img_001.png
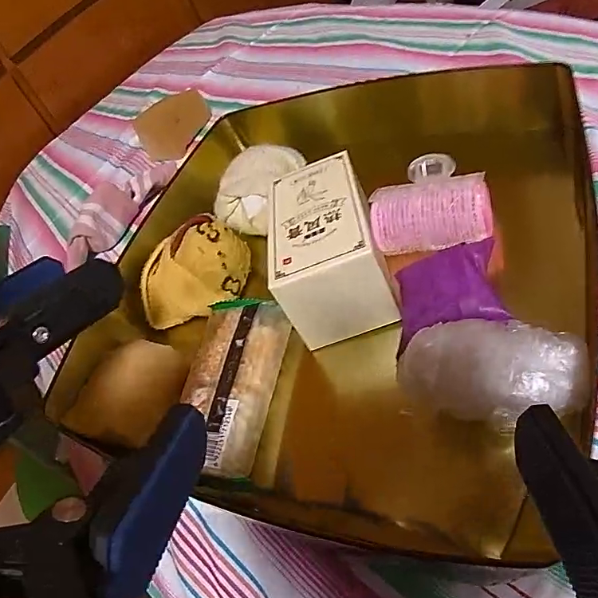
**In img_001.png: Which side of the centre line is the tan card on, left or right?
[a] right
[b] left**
[b]

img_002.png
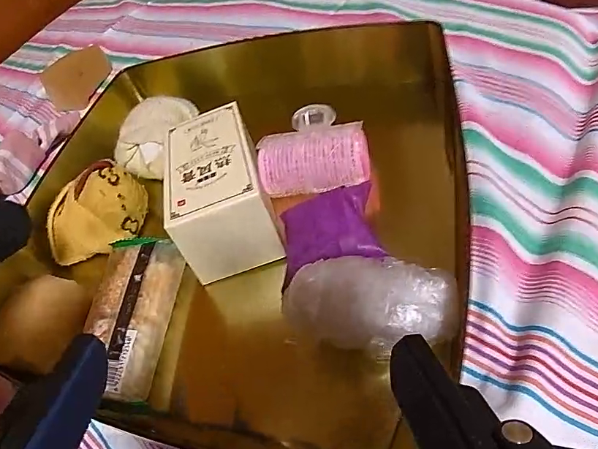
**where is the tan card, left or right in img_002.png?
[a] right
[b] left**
[b]

